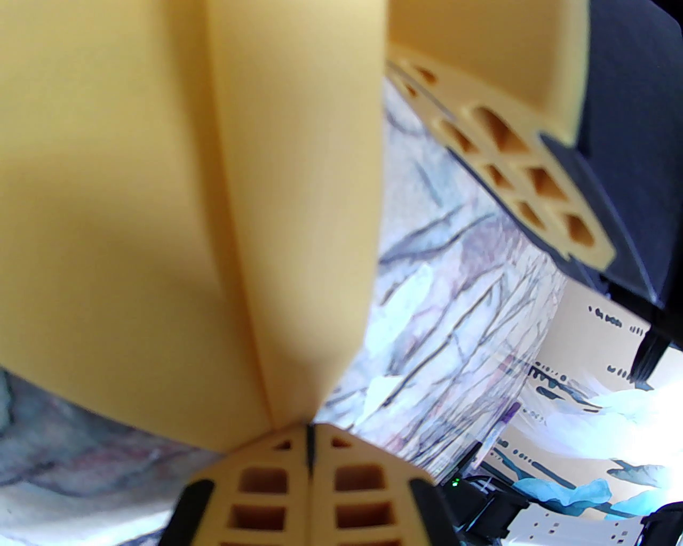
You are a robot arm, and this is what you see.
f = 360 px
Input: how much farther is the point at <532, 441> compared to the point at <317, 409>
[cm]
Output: 47.9 cm.
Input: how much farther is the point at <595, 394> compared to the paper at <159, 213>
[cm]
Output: 41.2 cm.
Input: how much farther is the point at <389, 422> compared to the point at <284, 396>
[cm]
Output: 5.5 cm.
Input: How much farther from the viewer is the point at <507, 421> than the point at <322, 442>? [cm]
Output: 41.7 cm.
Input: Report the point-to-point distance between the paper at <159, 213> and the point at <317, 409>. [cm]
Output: 6.8 cm.
